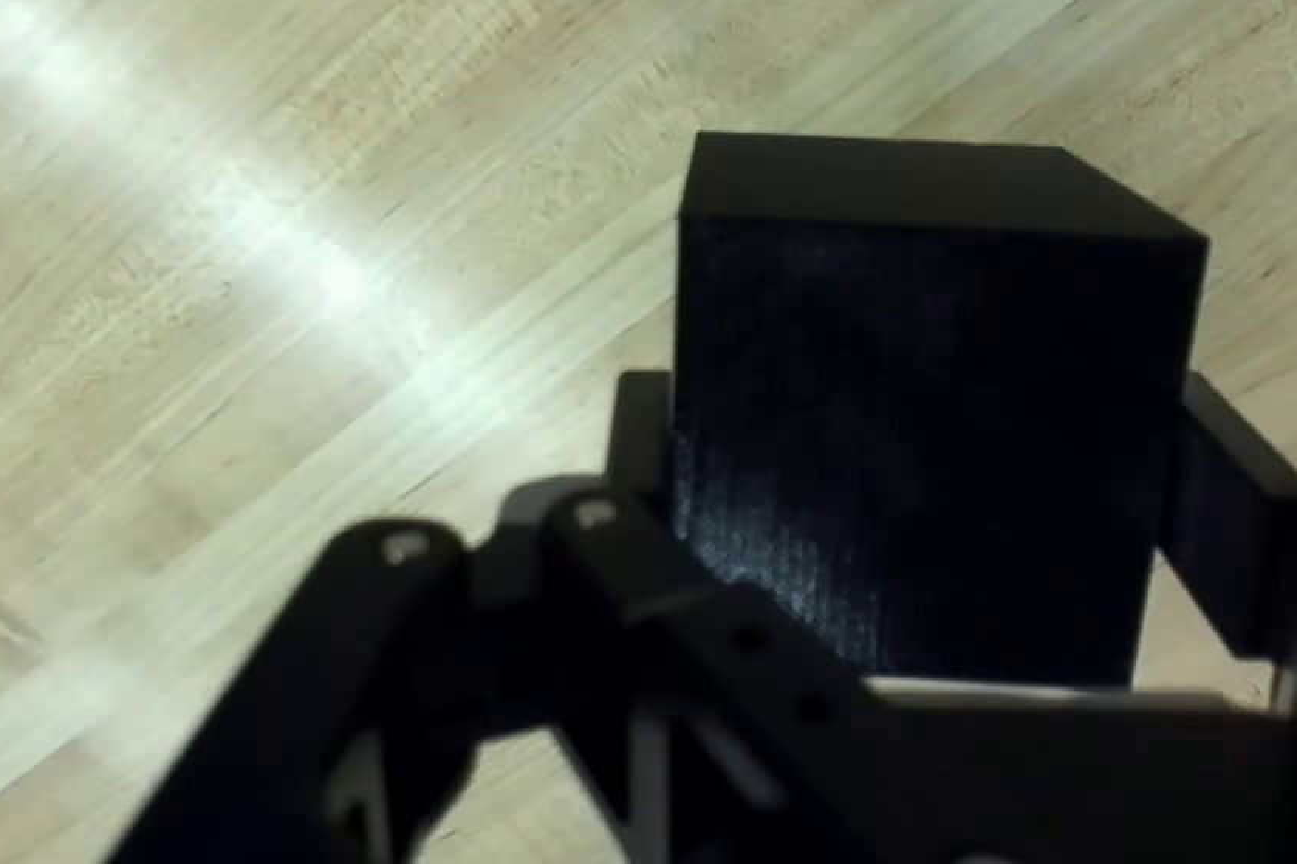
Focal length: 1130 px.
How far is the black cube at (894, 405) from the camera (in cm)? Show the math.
Physical size ≈ 6.4 cm
Edges: (672, 391), (1171, 424)
Apparent size = sqrt((1171 - 672)^2 + (424 - 391)^2) = 500 px
Depth = focal length * physical size / apparent size = 1130 * 6.4 / 500 = 14.5 cm
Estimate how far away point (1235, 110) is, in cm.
27.8
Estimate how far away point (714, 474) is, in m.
0.150
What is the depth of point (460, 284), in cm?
31.9
